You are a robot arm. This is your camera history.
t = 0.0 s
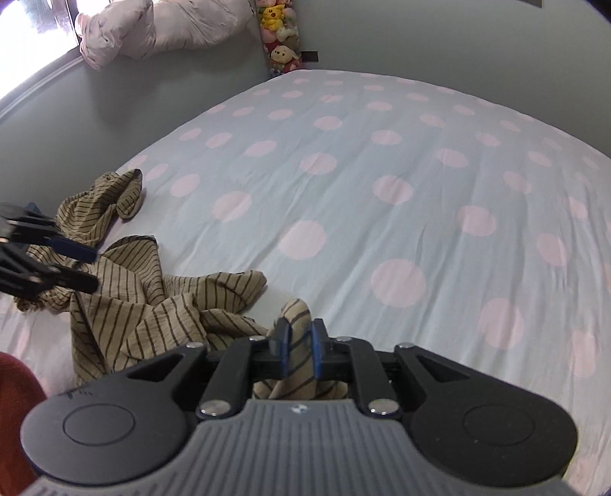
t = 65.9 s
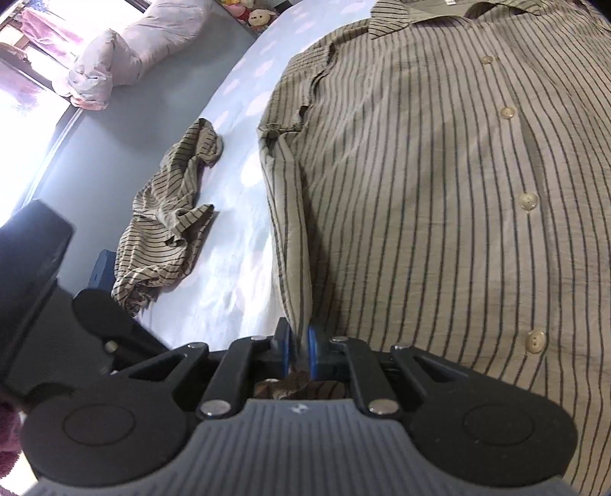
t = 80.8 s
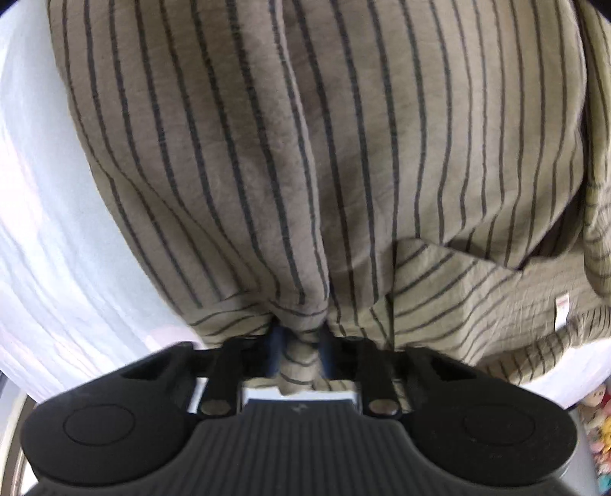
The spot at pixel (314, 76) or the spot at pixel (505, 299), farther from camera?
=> the spot at pixel (505, 299)
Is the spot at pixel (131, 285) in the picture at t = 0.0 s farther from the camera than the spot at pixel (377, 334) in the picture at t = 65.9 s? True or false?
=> true
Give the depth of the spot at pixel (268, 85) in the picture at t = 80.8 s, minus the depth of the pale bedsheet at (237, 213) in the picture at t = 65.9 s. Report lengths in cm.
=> -30.9 cm
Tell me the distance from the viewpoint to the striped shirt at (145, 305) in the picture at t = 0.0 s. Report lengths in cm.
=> 27.8 cm
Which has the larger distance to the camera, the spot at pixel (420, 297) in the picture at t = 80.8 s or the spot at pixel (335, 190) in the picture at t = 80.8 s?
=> the spot at pixel (420, 297) in the picture at t = 80.8 s
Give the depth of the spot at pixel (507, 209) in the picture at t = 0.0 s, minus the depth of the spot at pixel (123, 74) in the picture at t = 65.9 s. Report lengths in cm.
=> -57.5 cm
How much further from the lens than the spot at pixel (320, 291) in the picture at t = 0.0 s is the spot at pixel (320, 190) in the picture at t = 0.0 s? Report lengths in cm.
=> 12.1 cm
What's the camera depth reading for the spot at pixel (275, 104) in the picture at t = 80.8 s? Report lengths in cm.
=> 6.8 cm
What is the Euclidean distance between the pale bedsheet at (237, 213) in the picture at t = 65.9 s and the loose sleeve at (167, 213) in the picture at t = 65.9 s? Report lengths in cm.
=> 13.5 cm
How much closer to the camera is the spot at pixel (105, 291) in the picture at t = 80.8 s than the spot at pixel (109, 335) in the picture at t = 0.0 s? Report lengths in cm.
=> 10.7 cm
